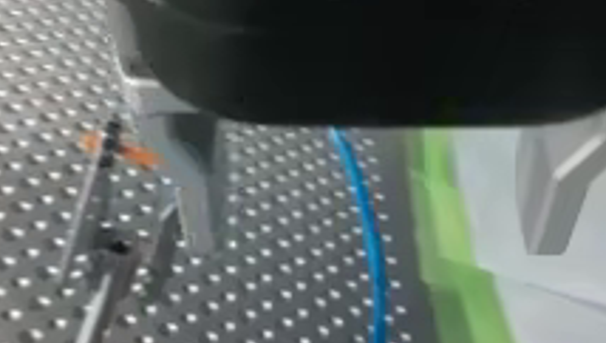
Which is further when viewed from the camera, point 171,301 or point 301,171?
point 301,171

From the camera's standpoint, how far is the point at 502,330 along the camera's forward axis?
0.503 metres

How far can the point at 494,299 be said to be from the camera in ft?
1.715

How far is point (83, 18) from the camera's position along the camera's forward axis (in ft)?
1.964

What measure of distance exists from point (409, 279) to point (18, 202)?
22.4cm

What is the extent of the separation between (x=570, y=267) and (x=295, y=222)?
0.204 m

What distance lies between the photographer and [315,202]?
1.744ft

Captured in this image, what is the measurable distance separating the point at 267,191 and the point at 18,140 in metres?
0.146

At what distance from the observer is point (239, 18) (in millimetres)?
84

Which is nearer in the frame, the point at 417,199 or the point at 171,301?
the point at 171,301

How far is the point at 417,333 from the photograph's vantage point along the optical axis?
18.64 inches

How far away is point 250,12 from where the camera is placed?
0.272 feet

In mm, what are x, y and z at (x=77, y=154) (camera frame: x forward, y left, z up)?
(486, 127, 9)

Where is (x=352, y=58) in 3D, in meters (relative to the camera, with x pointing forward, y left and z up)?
(0.087, -0.005, 0.011)

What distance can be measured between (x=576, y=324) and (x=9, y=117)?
0.362 m

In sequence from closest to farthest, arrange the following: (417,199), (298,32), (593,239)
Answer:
(298,32), (417,199), (593,239)

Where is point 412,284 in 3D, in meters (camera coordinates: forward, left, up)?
(0.504, -0.064, -0.067)

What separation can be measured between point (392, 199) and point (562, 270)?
126mm

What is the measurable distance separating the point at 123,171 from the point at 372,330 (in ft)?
0.545

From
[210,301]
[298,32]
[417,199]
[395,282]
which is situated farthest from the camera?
[417,199]

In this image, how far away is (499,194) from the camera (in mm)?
624

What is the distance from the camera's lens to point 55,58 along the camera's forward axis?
551 mm

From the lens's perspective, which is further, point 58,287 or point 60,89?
point 60,89
